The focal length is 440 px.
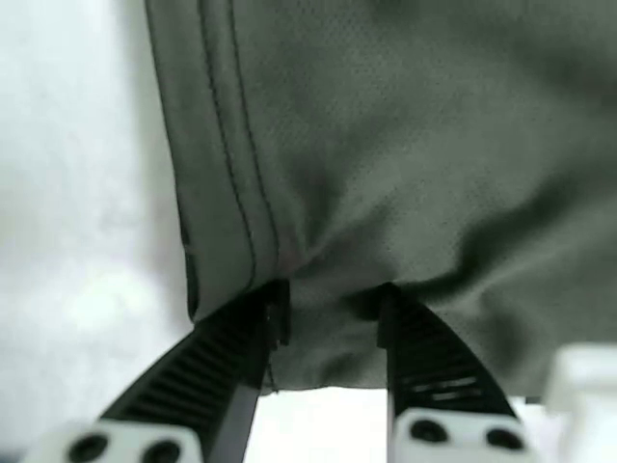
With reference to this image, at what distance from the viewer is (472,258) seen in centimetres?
13.0

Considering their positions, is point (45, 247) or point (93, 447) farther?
point (45, 247)

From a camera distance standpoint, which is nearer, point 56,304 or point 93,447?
point 93,447

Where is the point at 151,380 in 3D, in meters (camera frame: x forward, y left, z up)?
(0.089, 0.029, -0.031)

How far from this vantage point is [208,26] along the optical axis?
102 millimetres

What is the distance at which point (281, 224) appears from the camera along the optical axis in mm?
124

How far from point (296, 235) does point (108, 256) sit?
0.172 ft

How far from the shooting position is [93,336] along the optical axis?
0.133m

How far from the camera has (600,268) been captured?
0.134 meters

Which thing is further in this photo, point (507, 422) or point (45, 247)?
point (45, 247)

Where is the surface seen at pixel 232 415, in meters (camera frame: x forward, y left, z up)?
(0.089, 0.013, -0.038)

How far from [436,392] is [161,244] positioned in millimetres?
79

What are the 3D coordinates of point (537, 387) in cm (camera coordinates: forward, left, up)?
(15.1, -8.2, -5.6)

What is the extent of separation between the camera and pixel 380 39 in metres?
0.105

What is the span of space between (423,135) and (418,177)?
0.011m

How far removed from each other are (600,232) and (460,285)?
0.042 meters

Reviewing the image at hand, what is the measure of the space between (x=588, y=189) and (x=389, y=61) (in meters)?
0.067

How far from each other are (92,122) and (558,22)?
11.6cm

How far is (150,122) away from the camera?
108 millimetres

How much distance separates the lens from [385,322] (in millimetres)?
116

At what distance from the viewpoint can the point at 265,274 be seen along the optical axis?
0.419 feet
